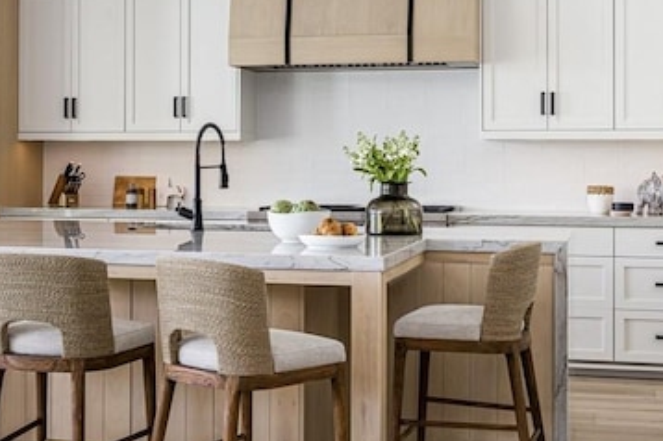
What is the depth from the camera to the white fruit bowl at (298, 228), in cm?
397.7
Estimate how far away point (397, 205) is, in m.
4.22
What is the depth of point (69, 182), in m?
7.12
